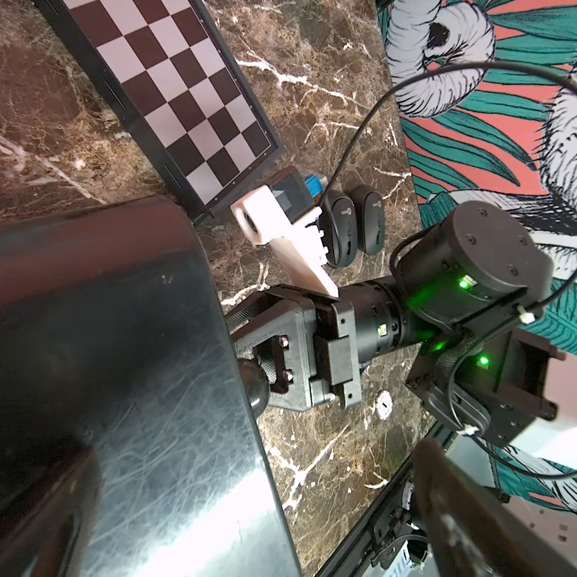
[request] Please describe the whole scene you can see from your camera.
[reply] A black robot arm with a gripper reaches over a brown marble-patterned surface, next to a large shiny black object with a scratched surface. A checkered board lies at the top left, and two small black devices sit near a white bracket on the arm. On the right there is a colourful fabric or print with teal leaves and black-and-white animals on a coral background.
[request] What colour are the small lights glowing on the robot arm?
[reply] Bright green
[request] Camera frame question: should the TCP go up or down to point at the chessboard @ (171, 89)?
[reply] up
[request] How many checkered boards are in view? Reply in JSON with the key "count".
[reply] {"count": 1}
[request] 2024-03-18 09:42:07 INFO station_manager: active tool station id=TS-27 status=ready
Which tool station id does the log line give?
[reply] TS-27
